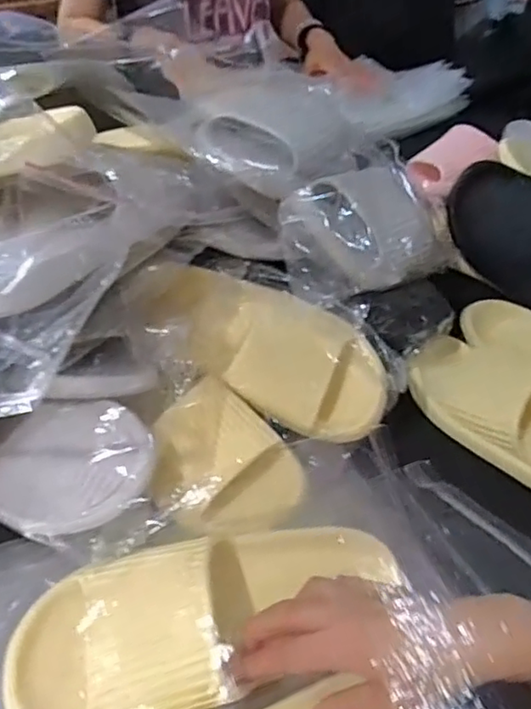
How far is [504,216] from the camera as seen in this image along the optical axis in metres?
0.722

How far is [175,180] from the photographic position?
20.51 inches

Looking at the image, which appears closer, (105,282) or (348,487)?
(105,282)

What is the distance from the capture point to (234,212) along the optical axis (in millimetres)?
530

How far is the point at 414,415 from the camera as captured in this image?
2.031 feet

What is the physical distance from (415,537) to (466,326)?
299 mm

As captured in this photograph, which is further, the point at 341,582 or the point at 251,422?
the point at 251,422

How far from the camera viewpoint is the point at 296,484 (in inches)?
19.54

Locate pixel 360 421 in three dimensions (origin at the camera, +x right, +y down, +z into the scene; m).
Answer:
(0.080, 0.056, 0.529)

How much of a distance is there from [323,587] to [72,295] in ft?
0.808

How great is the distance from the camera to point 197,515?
471 millimetres

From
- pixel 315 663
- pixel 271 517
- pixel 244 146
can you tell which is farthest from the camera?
pixel 244 146

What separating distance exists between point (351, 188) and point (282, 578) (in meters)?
0.341

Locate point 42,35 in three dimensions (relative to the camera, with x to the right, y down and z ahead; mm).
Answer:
(-183, -261, 510)

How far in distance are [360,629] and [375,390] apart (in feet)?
0.660

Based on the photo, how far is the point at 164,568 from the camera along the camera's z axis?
0.403m

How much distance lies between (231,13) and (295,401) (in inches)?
41.96

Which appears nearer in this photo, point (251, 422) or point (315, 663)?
point (315, 663)

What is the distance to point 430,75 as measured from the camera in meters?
1.160

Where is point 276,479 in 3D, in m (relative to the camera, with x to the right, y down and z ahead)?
(0.009, 0.098, 0.493)

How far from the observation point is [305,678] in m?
0.381

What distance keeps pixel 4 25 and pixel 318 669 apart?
1.731ft

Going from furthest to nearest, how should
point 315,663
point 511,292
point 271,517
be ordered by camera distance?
point 511,292, point 271,517, point 315,663
